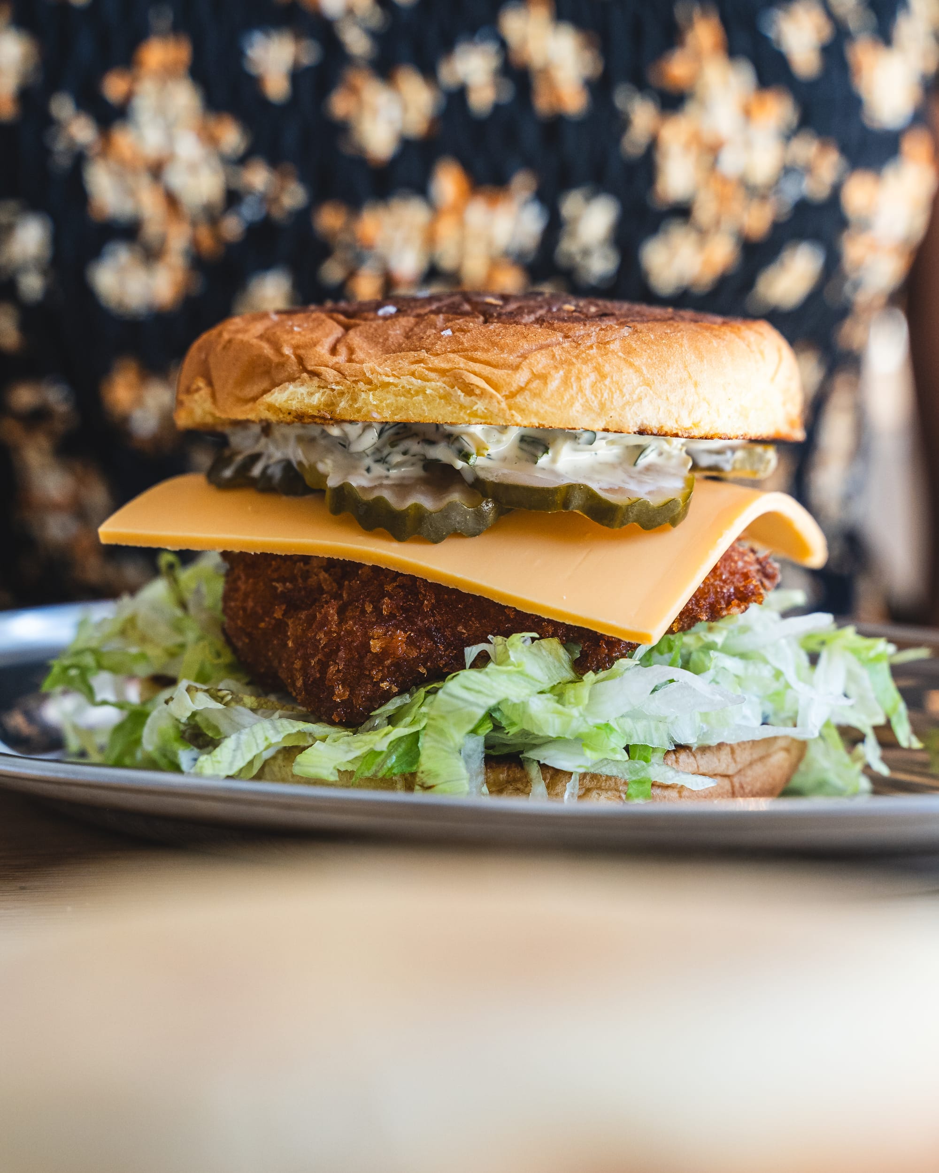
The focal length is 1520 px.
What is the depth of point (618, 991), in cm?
17.3
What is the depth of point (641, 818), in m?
0.203
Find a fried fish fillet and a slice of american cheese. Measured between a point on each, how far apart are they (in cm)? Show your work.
Fried fish fillet: at (410, 624), depth ≈ 26.0 cm
Slice of american cheese: at (498, 555), depth ≈ 25.7 cm
Offset in the image plane ≈ 1.9 cm
Depth offset = 26.0 − 25.7 = 0.3 cm
Distance = √(offset in the image plane² + depth offset²) = √(1.9² + 0.3²) = 1.9 cm
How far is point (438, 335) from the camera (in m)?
0.248
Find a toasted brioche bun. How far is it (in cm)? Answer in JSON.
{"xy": [496, 369], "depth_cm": 24.4}
